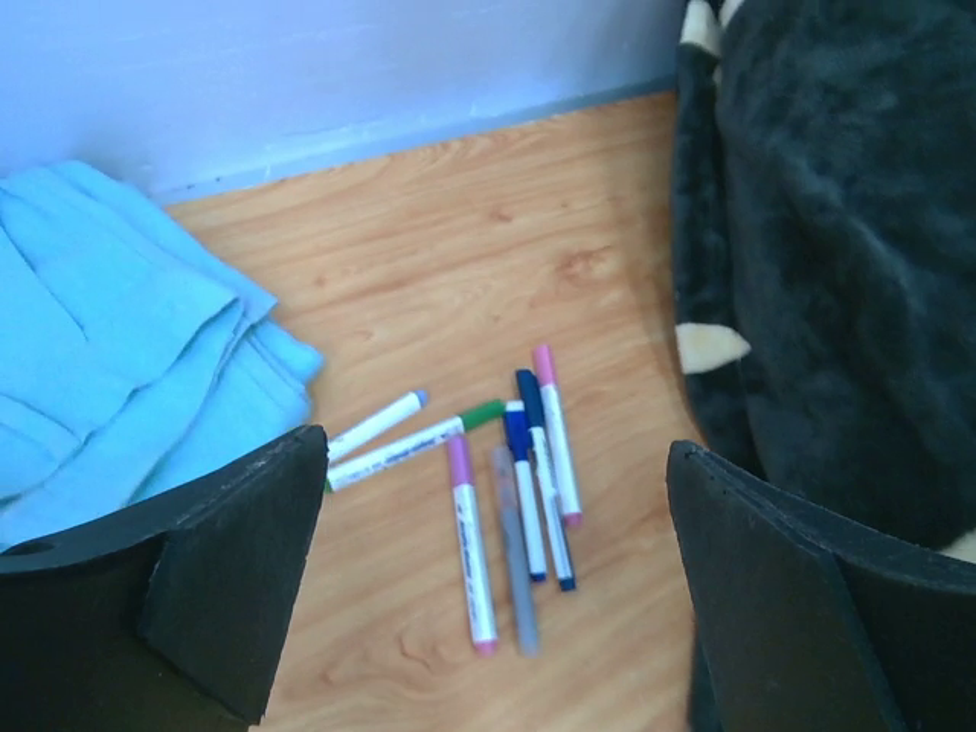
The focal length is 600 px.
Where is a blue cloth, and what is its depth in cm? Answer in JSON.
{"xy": [150, 369], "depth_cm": 32.3}
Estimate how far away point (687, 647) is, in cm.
34.2
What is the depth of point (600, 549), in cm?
36.0
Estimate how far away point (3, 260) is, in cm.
33.1
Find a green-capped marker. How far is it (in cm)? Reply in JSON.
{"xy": [388, 456], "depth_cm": 35.2}
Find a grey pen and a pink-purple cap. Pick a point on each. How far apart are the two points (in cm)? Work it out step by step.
Grey pen: at (516, 557), depth ≈ 34.0 cm
Pink-purple cap: at (459, 456), depth ≈ 36.1 cm
Gap in the image plane ≈ 6.4 cm
Depth gap = 36.1 − 34.0 = 2.1 cm
Straight-line distance = √(gap in the image plane² + depth gap²) = √(6.4² + 2.1²) = 6.7 cm
